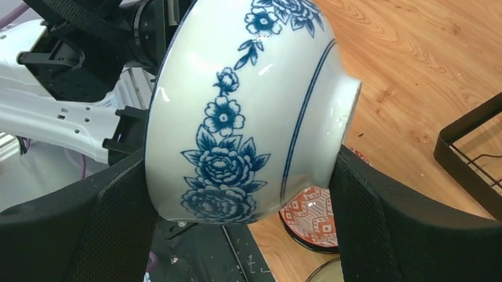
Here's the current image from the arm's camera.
Is the blue-and-white floral bowl @ (255,97) within a radius of 10 centimeters around the gripper fingertips?
[A] Yes [B] No
[A]
Along the line the hand is pointing, how far ahead of the fingertips does the red-patterned bowl @ (307,218) lie?
[A] 70.5 centimeters [B] 34.5 centimeters [C] 16.9 centimeters [D] 8.3 centimeters
[D]
Tell me the sideways distance I'd have to cover to line up with the red-patterned bowl @ (307,218).
[A] 6.3 centimeters left [B] 6.3 centimeters right
[B]
